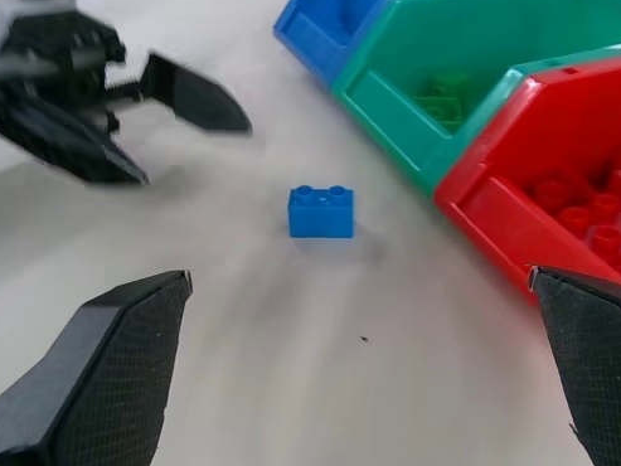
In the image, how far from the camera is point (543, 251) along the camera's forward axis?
0.19 metres

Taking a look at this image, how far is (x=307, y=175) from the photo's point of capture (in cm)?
30.4

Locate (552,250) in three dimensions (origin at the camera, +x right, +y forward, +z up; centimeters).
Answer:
(9.3, 18.6, -0.6)

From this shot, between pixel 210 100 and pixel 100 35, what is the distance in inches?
2.43

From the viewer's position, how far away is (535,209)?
0.641ft

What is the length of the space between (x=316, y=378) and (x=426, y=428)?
0.151 ft

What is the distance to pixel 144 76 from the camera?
29.3 centimetres

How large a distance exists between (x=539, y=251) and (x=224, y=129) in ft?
0.60

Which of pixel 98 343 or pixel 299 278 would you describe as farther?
pixel 299 278

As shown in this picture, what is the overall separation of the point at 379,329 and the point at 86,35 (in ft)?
0.65

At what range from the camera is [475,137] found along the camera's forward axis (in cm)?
21.8

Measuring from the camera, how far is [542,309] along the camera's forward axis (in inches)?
3.88

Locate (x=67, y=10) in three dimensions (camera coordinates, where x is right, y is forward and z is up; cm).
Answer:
(-11.9, 25.2, 10.9)

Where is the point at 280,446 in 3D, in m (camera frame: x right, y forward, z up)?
(-0.011, 0.175, -0.076)

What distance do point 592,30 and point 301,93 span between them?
0.677 feet

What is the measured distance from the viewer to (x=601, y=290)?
0.258 feet

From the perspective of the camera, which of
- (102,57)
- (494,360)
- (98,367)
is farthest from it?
(102,57)

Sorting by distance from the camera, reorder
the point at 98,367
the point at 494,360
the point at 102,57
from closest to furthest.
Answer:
the point at 98,367 < the point at 494,360 < the point at 102,57

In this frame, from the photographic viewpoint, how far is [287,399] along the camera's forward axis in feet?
0.62

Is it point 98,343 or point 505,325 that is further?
point 505,325

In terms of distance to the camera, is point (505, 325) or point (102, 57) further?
point (102, 57)

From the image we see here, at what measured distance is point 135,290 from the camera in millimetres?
86

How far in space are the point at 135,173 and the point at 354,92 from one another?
138mm
